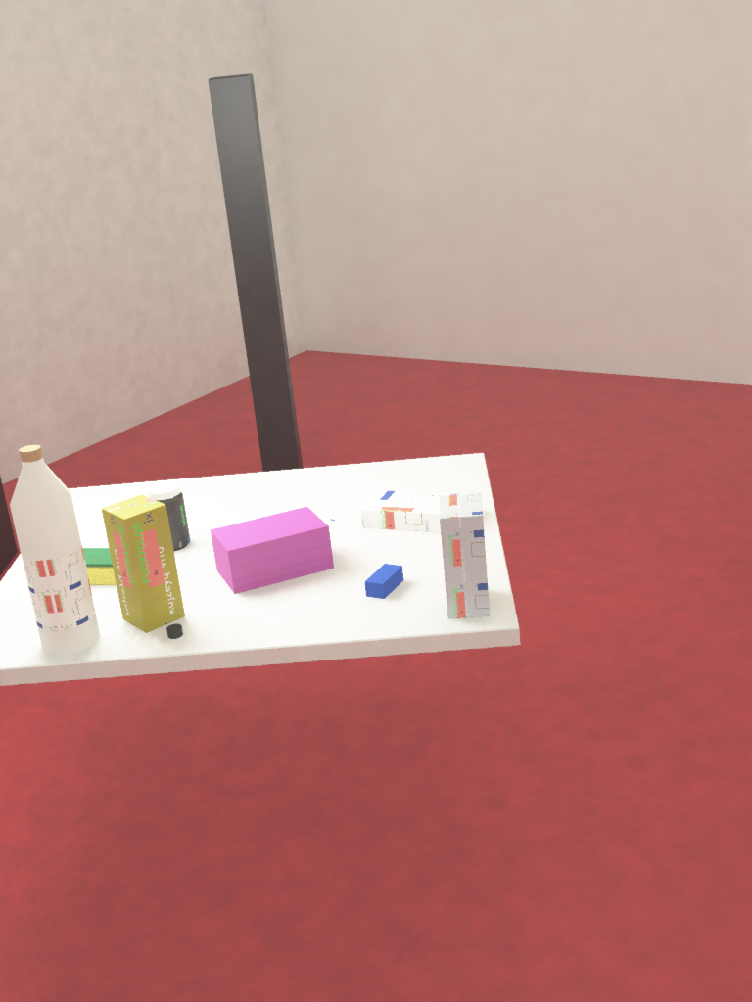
### Distance of the box at pixel (271, 549) from the lens? Report lengths in metres. Use a full sentence.
The depth of the box at pixel (271, 549) is 1.94 m.

### Please report the distance between the lens and the block at pixel (384, 580). Report lengths in metres. Use a full sentence.
The block at pixel (384, 580) lies at roughly 1.87 m from the camera.

### At what distance from the camera does point (396, 523) appear? Report lengths in metres. Use a full sentence.
The distance from the camera to point (396, 523) is 2.11 m.

### what is distance of point (141, 827) to the camera
Report lengths in metres. Use a full sentence.
From the lens, point (141, 827) is about 2.41 m away.

### Say how much deeper point (239, 814) sits than point (30, 553). Report lengths in metres. Use a full sentence.
Behind point (30, 553), at a greater camera distance, sits point (239, 814), by 0.68 m.

### Judging from the image, how far is the block at pixel (384, 580) from the box at pixel (271, 549)? Report lengths in metres. Reply in plain English.
Straight-line distance, the block at pixel (384, 580) to the box at pixel (271, 549): 0.20 m.

### I want to know how far point (180, 839) is from the camera. Report lengths in metres. Use a full sentence.
The range from the camera to point (180, 839) is 2.36 m.

### How far does point (410, 507) lie from the point of view of this shot? Report lengths in metres. Use a full sentence.
The z-distance from the camera to point (410, 507) is 2.11 m.

